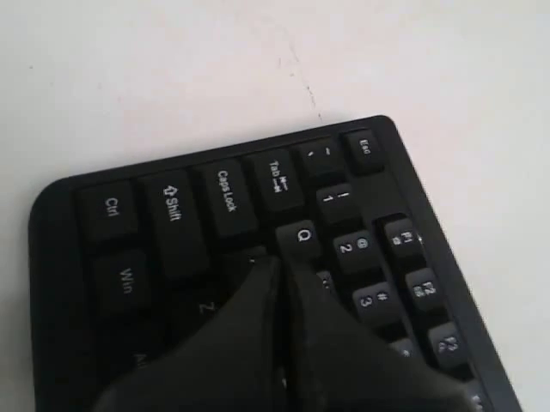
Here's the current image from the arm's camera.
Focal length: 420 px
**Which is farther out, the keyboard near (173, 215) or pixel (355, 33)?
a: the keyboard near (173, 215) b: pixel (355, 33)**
b: pixel (355, 33)

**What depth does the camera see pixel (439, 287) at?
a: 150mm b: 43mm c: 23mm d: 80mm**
a: 150mm

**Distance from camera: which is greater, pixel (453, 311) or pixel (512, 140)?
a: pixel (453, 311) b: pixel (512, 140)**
b: pixel (512, 140)

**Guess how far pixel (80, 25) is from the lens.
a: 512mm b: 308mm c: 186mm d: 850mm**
c: 186mm

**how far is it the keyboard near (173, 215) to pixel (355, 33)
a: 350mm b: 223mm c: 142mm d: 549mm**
c: 142mm

